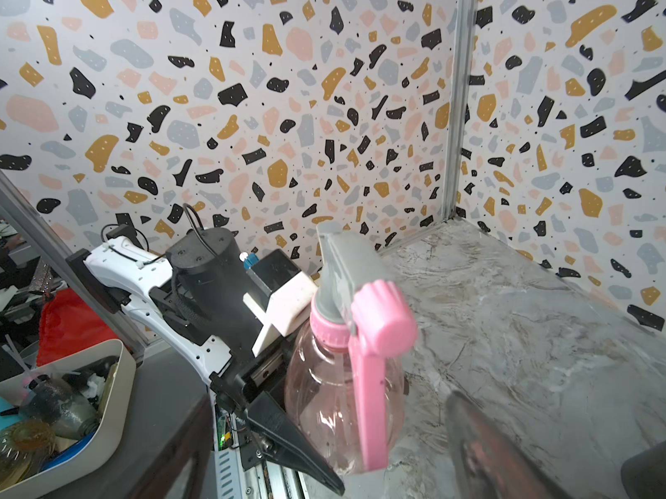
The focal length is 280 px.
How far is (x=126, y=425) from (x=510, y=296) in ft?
2.939

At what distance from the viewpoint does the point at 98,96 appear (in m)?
0.498

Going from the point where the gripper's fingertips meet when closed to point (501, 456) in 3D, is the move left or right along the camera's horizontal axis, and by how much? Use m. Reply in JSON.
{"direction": "right", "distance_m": 0.041}

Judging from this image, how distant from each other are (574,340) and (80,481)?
98.4 centimetres

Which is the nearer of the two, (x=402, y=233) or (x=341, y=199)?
(x=341, y=199)

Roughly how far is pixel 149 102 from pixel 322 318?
0.606 m

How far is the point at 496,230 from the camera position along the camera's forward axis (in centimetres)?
85.2

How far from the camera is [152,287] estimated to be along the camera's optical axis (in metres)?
0.338

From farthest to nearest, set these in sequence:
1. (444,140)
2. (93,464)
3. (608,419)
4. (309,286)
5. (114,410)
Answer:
(444,140)
(114,410)
(93,464)
(608,419)
(309,286)

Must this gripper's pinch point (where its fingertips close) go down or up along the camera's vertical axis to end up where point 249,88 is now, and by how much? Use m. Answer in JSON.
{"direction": "up", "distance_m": 0.371}

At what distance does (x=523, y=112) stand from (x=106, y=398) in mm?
1107

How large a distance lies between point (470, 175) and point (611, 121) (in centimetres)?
35.2

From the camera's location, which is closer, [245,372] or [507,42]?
[245,372]

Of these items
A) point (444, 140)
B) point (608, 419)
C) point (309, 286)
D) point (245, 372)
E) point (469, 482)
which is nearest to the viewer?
point (469, 482)

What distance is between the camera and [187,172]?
2.022 feet

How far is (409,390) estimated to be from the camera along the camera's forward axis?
1.810 feet

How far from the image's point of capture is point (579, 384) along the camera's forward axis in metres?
0.511

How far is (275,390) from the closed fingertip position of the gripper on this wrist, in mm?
143

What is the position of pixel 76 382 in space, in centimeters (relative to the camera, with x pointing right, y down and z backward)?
(-57.7, 28.0, -62.2)

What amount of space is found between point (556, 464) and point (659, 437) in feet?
0.544

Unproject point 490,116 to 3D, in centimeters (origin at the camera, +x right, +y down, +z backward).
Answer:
(41.1, -32.4, -73.4)

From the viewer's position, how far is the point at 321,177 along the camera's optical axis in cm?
75.5

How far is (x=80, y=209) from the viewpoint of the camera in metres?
0.559

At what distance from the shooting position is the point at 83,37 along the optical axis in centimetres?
45.8

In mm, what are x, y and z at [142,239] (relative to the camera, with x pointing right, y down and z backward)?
(-439, -21, -638)

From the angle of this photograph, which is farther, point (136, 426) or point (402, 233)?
point (402, 233)

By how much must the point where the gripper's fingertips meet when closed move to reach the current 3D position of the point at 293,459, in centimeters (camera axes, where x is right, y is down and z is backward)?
(-2.7, 8.8, -10.2)
